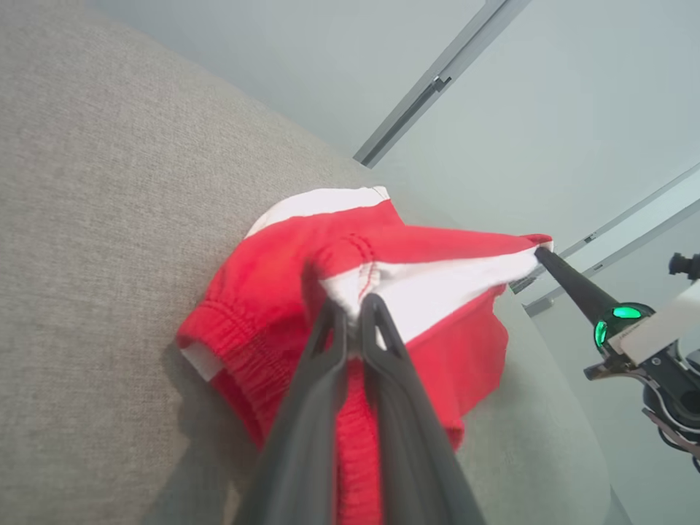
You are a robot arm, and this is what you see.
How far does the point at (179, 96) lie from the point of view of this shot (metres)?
0.266m.

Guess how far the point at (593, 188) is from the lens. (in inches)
43.1in.

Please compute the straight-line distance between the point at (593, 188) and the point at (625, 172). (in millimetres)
104mm.

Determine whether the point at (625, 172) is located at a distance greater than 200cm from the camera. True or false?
False.

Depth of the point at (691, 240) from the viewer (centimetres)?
119.9cm.

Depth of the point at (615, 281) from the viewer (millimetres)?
1306mm.

